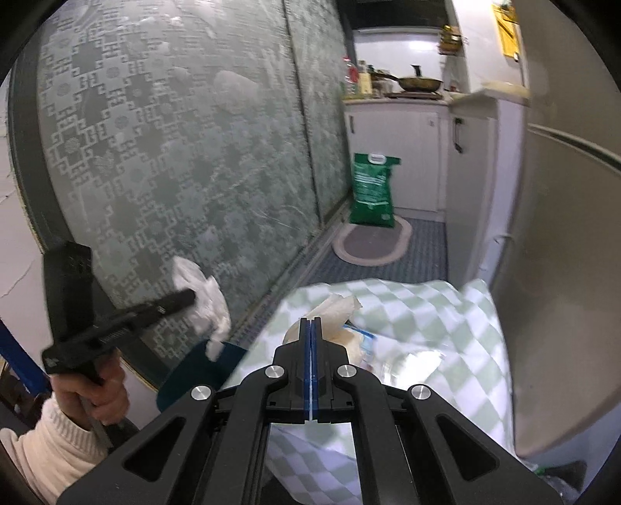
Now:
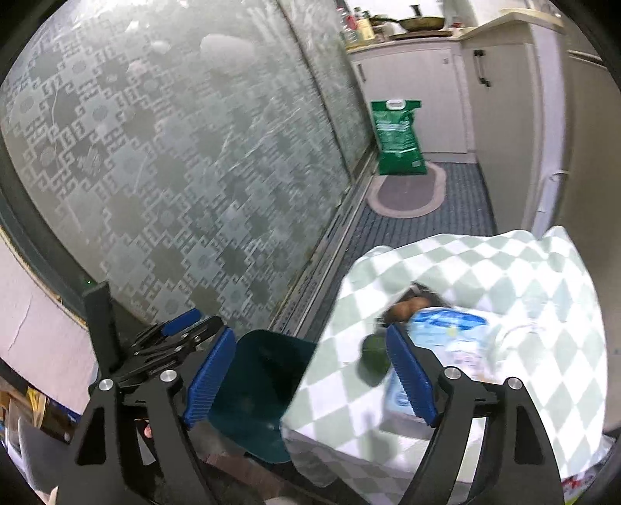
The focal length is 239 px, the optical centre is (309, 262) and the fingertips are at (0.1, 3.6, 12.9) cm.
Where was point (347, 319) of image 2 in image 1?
[280, 328]
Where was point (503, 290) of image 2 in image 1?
[406, 323]
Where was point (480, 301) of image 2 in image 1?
[384, 329]
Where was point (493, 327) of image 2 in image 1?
[390, 349]
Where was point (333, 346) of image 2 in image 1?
[265, 344]
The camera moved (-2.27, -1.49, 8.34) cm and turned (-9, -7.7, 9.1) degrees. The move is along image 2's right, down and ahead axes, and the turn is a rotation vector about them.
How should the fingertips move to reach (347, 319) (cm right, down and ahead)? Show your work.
Same point in image 1: (280, 328)
Lens distortion: small
With the camera's turn undone = (280, 328) rotated by (9, 7.7, -9.1) degrees = (320, 290)
Shift in y = 290 - 319 = -29 px
Pixels from centre = 290 - 262 = 28 px
Depth = (focal length * move down - pixels from centre * move ahead) / shift = (239 * (-1.49) - 28 * 8.34) / (-29) = (-356.11 - 233.52) / (-29) = -589.63 / (-29) = 20.3 cm
Right of the camera: about 3.3 cm
Down from the camera: about 5.0 cm
Offset = (right, down, depth) - fingertips = (3.3, 5.0, 20.3) - (0.1, 3.6, 12.9) = (3.2, 1.4, 7.4) cm
Would closing now pinch that exact spot? no
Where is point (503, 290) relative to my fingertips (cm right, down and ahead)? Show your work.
Same point in image 1: (406, 323)
Lens distortion: too large to triangulate
Depth: about 16.2 cm
Right of the camera: about 17.5 cm
Down from the camera: about 2.5 cm
Offset = (right, down, depth) - fingertips = (17.5, 2.5, 16.2) - (0.1, 3.6, 12.9) = (17.4, -1.1, 3.3) cm
Would closing now pinch that exact spot? no
